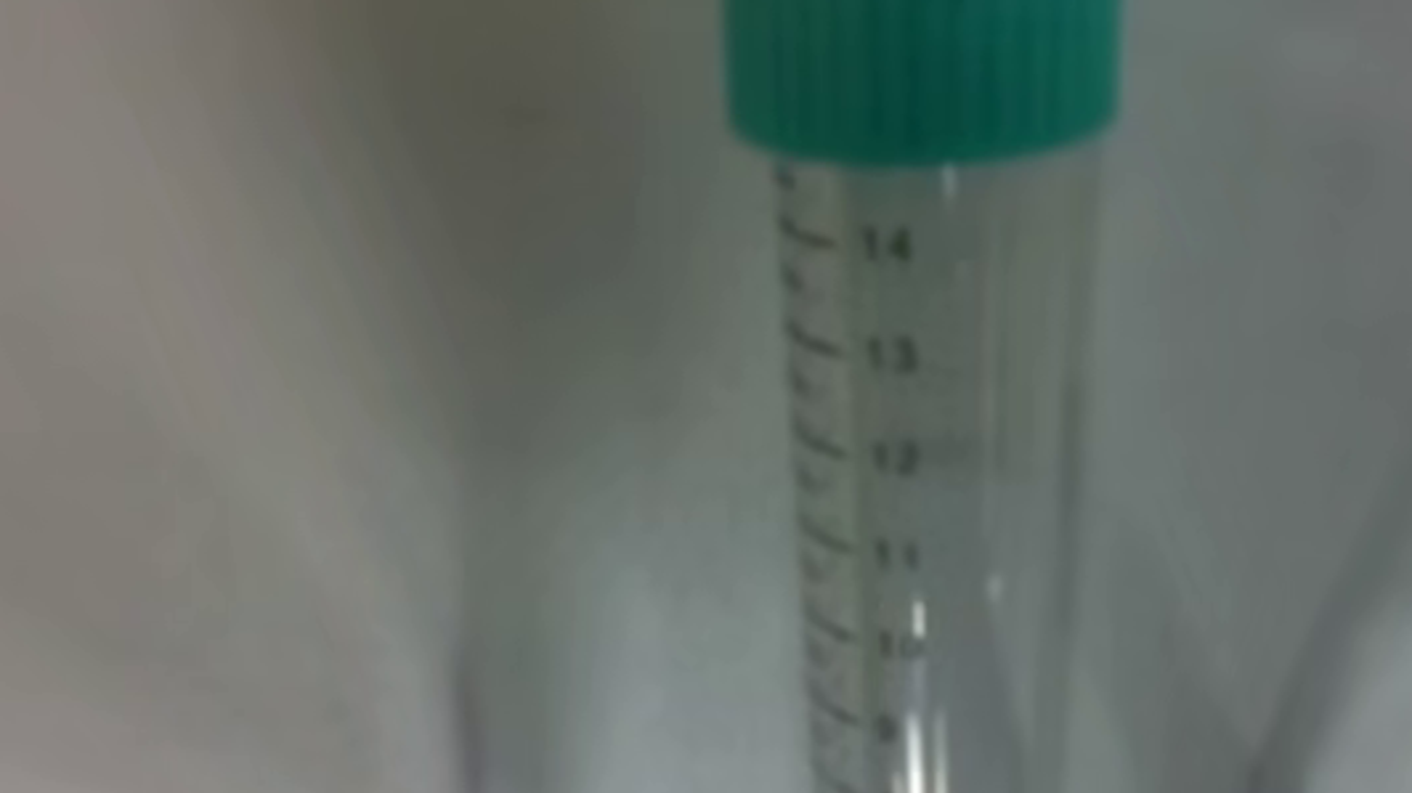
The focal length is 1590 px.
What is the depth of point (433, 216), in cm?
10.4
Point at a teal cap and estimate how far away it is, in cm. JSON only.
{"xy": [890, 43], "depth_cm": 8.8}
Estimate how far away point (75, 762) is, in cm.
12.6
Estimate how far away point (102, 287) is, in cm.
10.8
